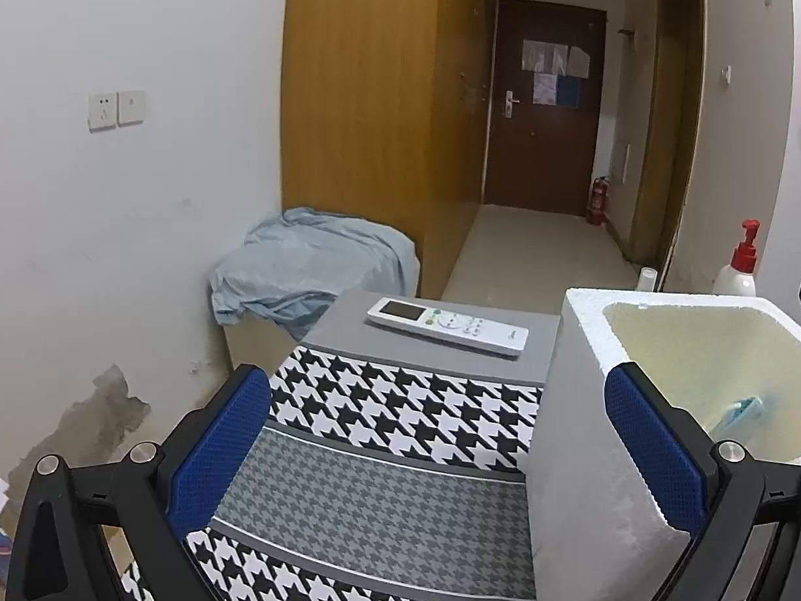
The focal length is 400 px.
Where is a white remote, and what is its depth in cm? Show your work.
Pixel: (497, 337)
Opposite edges: (371, 308), (525, 344)
Span in pixels = √((525 - 371)² + (344 - 308)²) = 158 px
True span ≈ 18.9 cm
Depth = focal length × true span / span in pixels = 400 × 18.9 / 158 = 47.8 cm
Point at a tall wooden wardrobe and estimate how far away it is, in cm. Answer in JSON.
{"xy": [388, 27], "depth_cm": 120.1}
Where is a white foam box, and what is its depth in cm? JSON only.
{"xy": [605, 547], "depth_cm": 12.4}
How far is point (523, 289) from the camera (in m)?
2.25
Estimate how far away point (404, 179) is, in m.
1.38
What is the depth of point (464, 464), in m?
0.29
